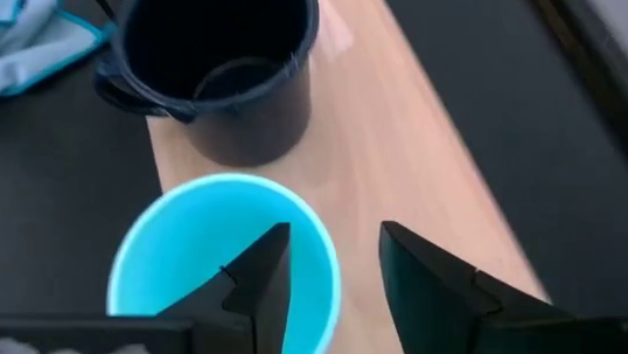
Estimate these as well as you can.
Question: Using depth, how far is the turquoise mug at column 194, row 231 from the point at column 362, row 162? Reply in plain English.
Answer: The Euclidean distance from the turquoise mug at column 194, row 231 to the point at column 362, row 162 measures 0.124 m.

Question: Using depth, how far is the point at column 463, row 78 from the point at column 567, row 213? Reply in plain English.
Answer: The Euclidean distance from the point at column 463, row 78 to the point at column 567, row 213 measures 0.129 m.

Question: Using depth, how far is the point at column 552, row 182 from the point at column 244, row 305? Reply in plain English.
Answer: The Euclidean distance from the point at column 552, row 182 to the point at column 244, row 305 measures 0.296 m.

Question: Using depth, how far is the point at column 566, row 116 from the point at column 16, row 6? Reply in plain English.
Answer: The Euclidean distance from the point at column 566, row 116 to the point at column 16, row 6 measures 0.490 m.

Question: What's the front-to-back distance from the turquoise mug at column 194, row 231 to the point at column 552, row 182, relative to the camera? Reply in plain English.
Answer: The difference in camera distance, the point at column 552, row 182 minus the turquoise mug at column 194, row 231, is 0.129 m.

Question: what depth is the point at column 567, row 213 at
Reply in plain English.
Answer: The z-distance from the camera to the point at column 567, row 213 is 0.280 m.

